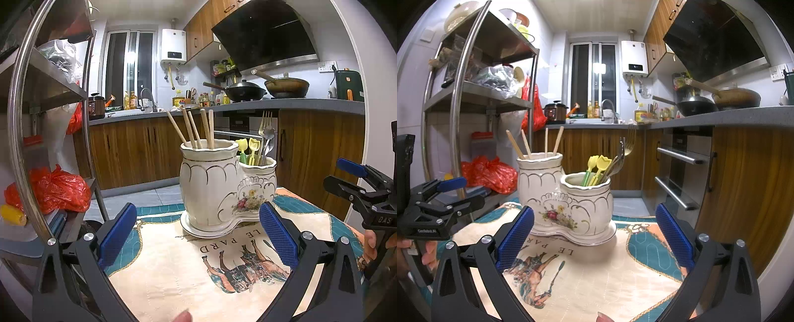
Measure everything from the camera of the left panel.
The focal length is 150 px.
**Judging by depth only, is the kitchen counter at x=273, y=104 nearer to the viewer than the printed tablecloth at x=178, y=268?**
No.

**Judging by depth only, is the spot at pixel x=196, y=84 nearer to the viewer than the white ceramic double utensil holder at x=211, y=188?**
No.

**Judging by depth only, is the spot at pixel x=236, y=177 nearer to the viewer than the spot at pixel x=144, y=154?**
Yes.

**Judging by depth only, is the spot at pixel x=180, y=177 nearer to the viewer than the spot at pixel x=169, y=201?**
Yes.

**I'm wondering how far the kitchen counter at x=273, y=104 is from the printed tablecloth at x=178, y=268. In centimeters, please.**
70.8

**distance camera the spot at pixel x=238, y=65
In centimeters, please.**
132.1

